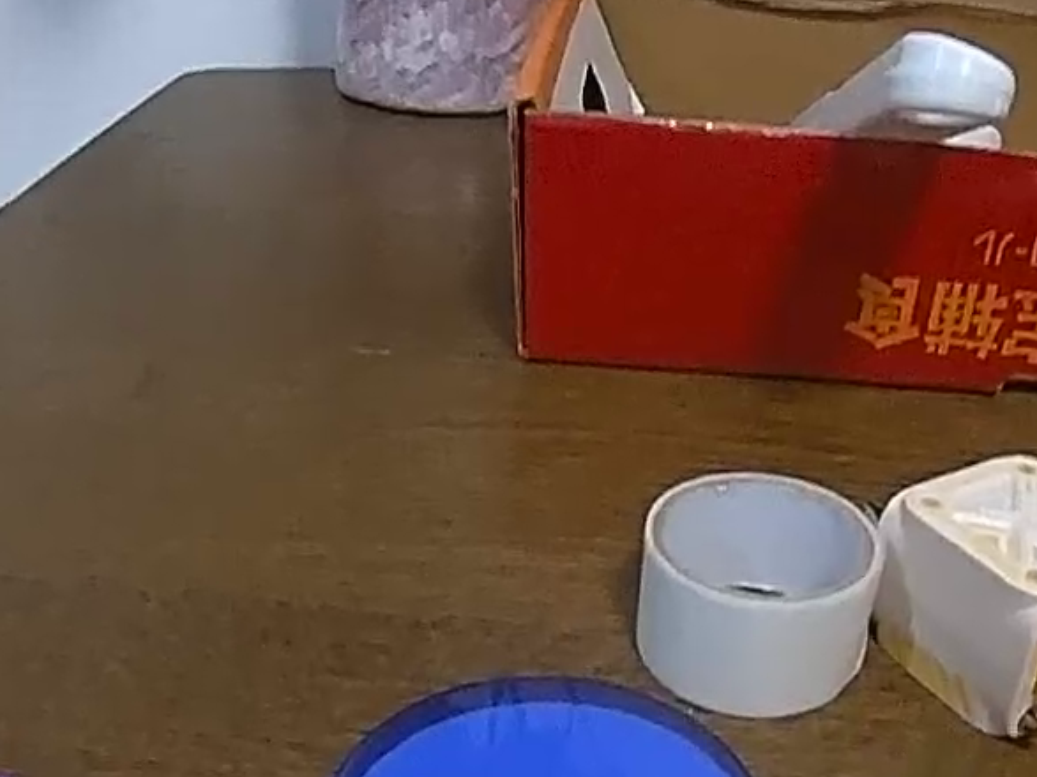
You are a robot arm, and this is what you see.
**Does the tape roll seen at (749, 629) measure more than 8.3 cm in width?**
Nope

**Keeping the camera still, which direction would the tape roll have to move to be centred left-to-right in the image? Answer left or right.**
Left

